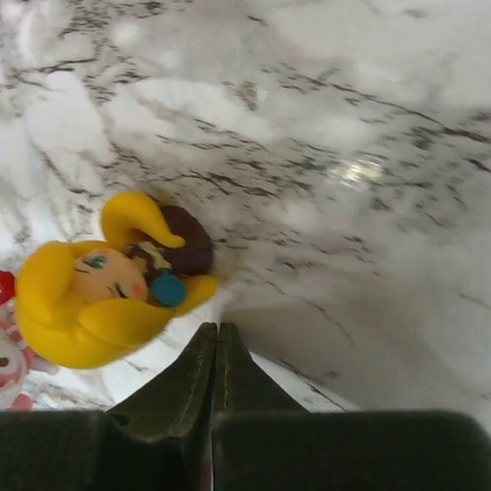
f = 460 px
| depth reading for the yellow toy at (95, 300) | 4.3 in |
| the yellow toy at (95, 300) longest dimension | 2.2 in |
